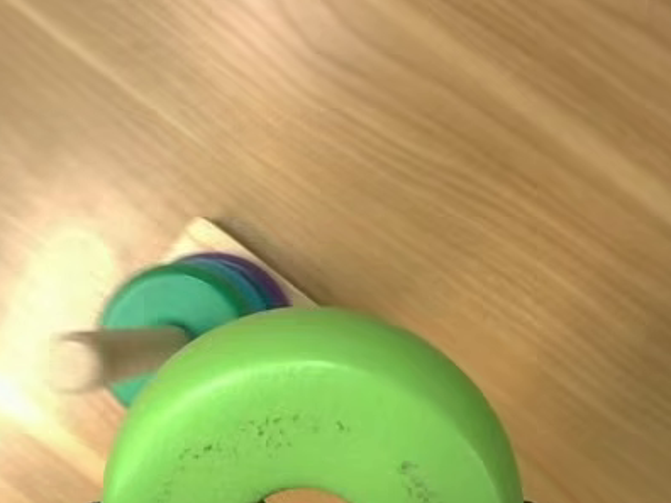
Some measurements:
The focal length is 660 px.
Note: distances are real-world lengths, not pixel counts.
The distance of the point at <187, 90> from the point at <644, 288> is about 25 cm.
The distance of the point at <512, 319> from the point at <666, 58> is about 15 cm.
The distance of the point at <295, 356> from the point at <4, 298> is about 30 cm.
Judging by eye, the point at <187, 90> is 34 cm from the camera.
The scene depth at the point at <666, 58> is 34 cm.
